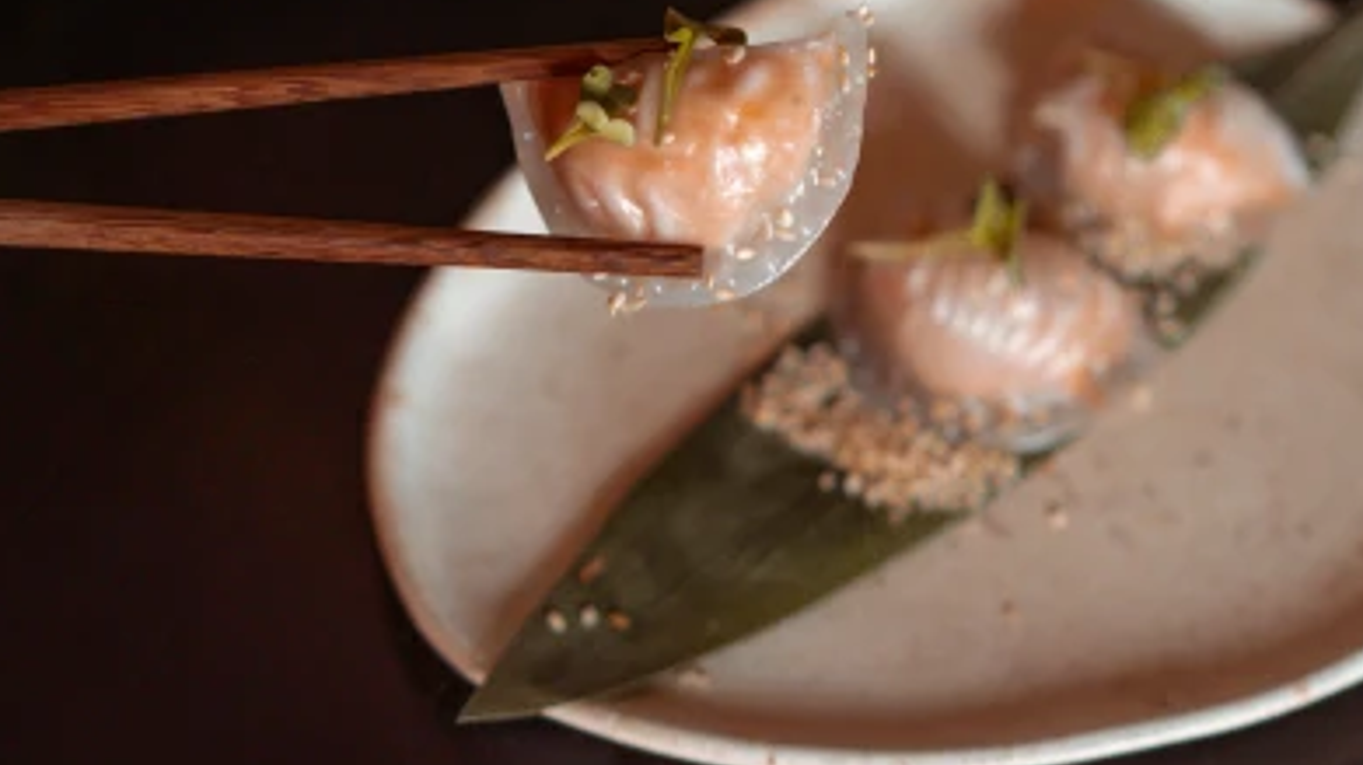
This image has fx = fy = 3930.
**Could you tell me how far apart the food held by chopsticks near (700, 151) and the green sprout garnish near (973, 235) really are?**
~0.071 m

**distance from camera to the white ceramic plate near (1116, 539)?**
~0.615 m

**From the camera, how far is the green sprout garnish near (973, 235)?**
~0.625 m

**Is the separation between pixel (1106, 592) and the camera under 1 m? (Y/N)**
Y

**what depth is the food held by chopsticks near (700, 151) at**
~0.569 m

